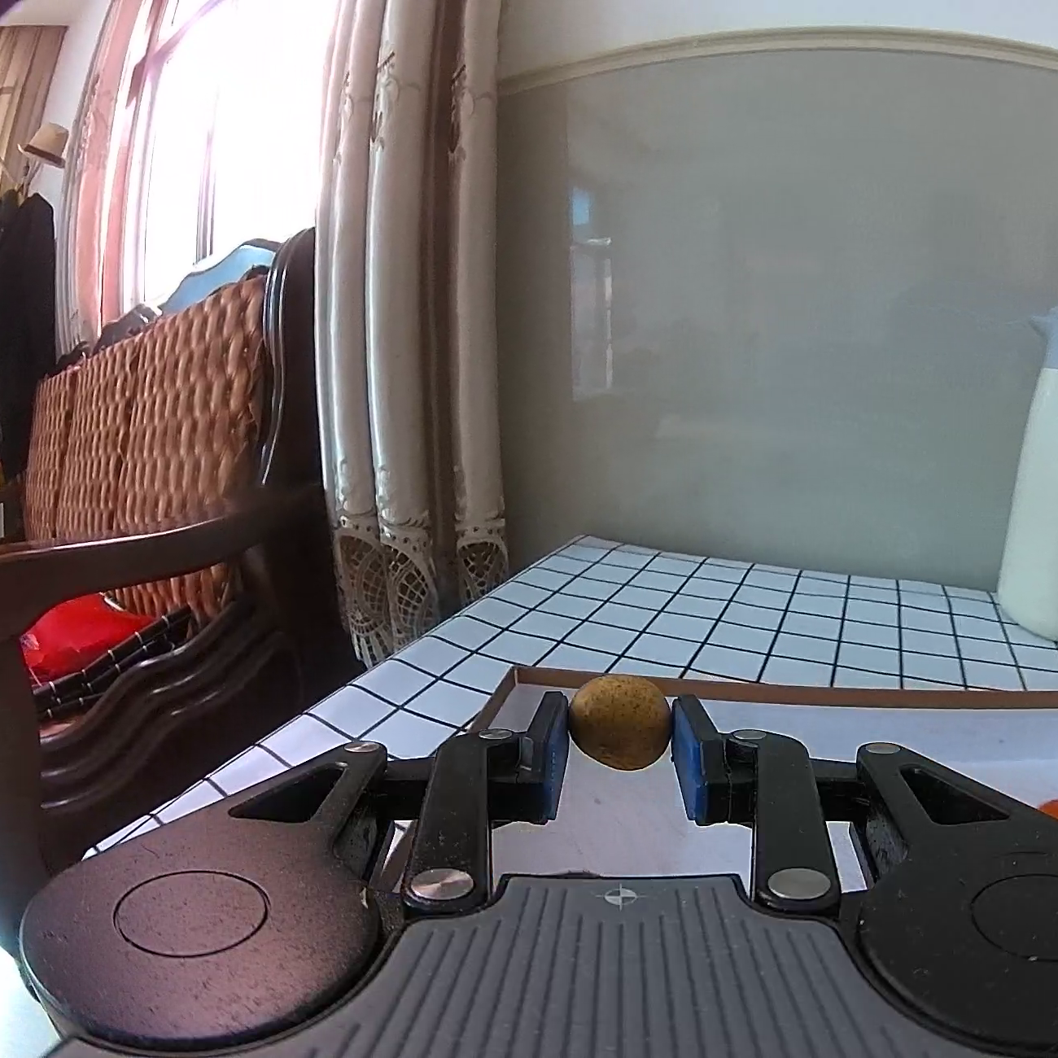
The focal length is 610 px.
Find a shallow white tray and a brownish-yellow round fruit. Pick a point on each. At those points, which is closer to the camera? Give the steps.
Shallow white tray: at (1035, 747), depth ≈ 26.3 cm
Brownish-yellow round fruit: at (619, 718), depth ≈ 13.9 cm
Depths: 13.9 < 26.3
Closer: brownish-yellow round fruit
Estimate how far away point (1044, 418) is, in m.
0.38
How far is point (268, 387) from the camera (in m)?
0.63
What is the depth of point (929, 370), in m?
0.49
